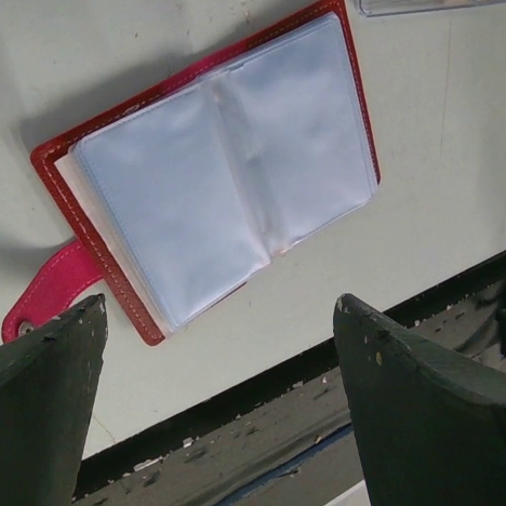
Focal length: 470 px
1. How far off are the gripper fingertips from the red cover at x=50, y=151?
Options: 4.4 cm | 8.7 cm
8.7 cm
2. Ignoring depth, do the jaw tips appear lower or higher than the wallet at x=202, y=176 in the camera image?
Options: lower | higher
lower
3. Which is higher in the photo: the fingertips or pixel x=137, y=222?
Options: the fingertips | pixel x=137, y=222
pixel x=137, y=222
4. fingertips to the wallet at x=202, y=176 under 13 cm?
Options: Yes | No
Yes
